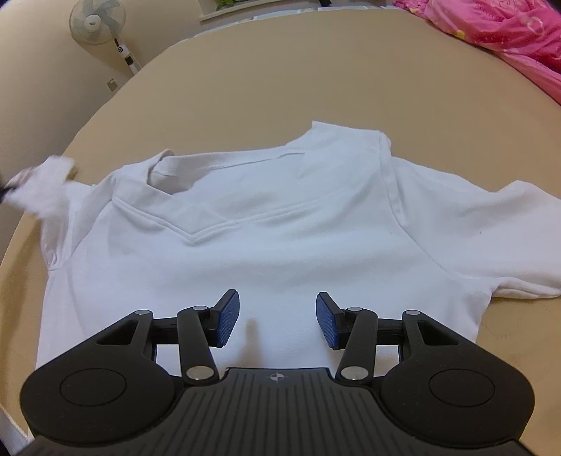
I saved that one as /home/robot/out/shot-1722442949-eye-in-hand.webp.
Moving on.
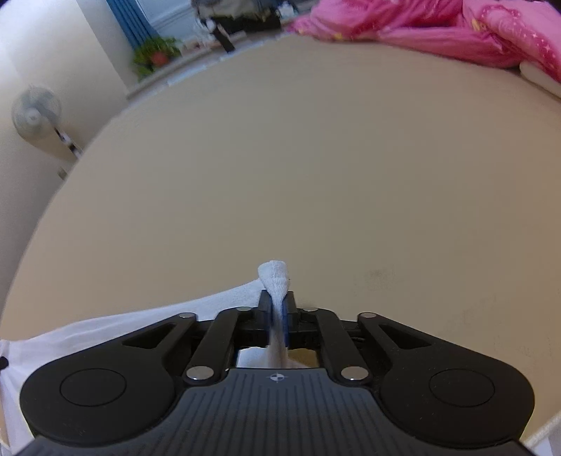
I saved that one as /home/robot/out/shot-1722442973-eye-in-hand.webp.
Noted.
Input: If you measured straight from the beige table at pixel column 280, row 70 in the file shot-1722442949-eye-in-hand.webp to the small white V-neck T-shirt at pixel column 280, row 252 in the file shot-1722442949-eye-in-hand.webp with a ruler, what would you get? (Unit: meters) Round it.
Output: approximately 0.40 metres
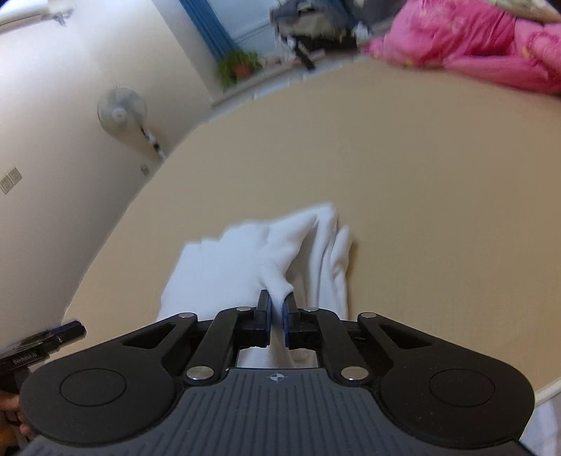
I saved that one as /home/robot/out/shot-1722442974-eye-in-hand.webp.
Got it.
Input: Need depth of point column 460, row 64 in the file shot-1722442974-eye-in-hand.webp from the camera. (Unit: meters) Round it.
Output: approximately 0.56 metres
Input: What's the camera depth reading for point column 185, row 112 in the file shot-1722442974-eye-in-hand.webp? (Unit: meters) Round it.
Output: approximately 2.01 metres
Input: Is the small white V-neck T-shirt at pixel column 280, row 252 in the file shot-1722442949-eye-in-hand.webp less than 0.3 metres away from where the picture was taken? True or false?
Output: true
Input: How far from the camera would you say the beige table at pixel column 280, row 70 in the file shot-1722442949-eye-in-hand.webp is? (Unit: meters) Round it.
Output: approximately 0.43 metres
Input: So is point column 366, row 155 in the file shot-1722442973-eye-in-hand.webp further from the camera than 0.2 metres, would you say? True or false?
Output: true
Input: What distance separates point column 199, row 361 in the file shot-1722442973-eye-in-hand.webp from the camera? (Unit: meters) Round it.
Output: approximately 0.06 metres
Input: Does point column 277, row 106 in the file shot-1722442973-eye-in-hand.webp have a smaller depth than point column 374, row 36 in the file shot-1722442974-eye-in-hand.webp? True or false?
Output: true
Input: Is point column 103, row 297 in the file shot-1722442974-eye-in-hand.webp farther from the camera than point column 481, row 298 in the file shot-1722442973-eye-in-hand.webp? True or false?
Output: true
